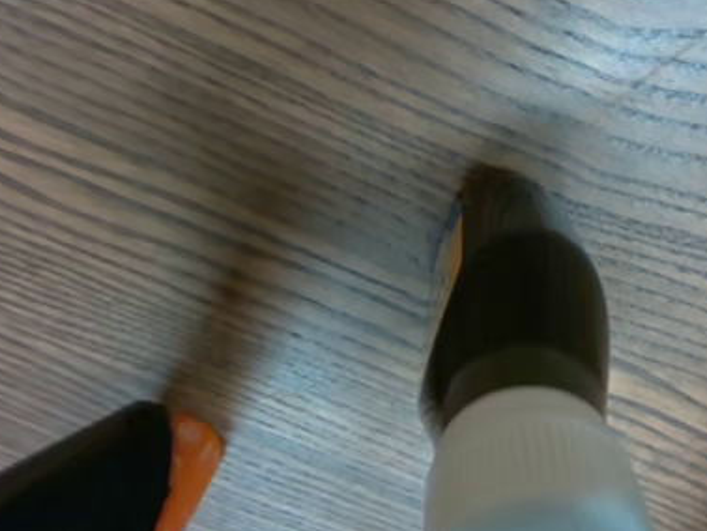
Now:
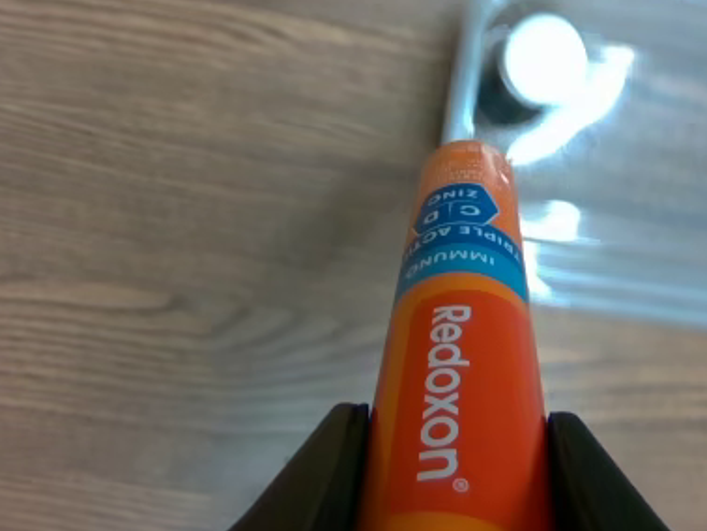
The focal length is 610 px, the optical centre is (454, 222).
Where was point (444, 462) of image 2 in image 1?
moved
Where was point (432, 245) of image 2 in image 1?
moved
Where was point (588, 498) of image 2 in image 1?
on the gripper
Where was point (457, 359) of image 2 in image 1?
moved
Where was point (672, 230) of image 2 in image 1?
out of view
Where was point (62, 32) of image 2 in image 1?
[154, 261]
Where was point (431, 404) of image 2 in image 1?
moved
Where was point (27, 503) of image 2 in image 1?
out of view
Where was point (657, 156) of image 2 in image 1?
out of view
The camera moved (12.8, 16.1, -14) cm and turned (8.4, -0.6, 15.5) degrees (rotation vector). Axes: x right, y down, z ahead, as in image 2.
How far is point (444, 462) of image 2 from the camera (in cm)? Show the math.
Match in image 1: it moved, so can't triangulate
Estimated depth ≈ 7.3 cm
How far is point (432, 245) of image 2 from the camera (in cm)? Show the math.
Match in image 1: it moved, so can't triangulate
Estimated depth ≈ 11.5 cm
